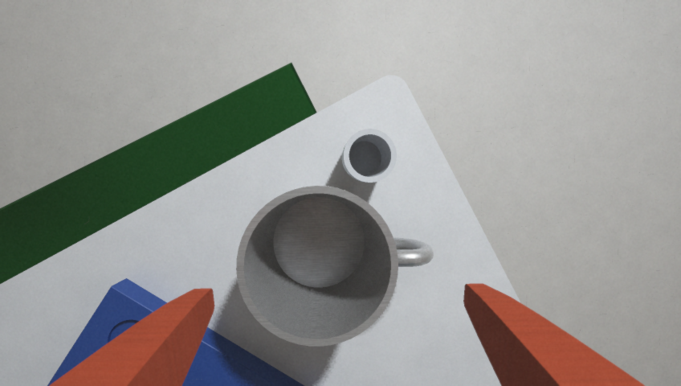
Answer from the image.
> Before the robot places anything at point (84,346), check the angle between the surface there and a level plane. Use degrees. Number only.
0
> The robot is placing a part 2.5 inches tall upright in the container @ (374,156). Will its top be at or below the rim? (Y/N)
N
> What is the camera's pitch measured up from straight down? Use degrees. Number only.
4
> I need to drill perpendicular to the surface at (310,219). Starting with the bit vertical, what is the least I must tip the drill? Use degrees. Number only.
0
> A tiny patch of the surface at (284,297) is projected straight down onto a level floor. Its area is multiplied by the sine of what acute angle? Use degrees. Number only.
5
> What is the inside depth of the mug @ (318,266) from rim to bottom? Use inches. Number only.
3.0
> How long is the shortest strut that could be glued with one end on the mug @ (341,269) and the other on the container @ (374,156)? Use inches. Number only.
0.4
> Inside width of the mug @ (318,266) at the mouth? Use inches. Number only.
3.2
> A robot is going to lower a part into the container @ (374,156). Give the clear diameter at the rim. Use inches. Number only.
1.1
